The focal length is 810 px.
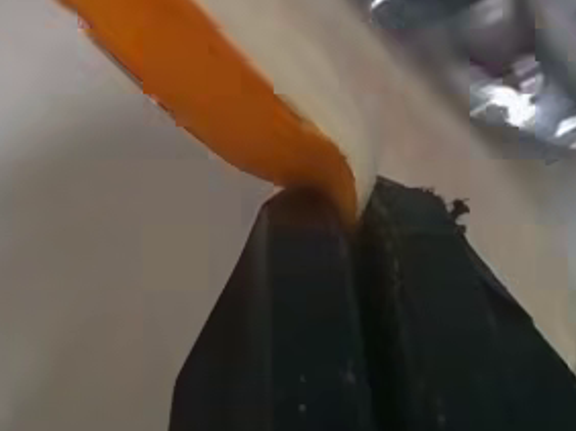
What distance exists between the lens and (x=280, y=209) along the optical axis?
0.259 feet

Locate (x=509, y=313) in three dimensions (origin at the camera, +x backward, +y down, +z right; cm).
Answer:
(-7.2, 0.9, 1.9)

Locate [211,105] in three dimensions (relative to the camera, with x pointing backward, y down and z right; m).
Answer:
(-0.082, -0.011, -0.008)

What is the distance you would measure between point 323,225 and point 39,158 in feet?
0.50

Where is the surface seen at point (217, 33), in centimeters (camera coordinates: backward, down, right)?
(-8.0, -1.8, -0.7)

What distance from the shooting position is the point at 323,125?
83 millimetres

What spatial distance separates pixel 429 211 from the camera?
0.08m

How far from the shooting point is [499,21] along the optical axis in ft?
1.15

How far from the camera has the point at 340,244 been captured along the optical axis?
0.249 ft

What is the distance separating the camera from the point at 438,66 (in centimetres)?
31.1

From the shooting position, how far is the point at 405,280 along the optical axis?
7.1cm

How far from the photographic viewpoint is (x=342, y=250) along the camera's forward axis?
76 mm

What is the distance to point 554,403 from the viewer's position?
66mm
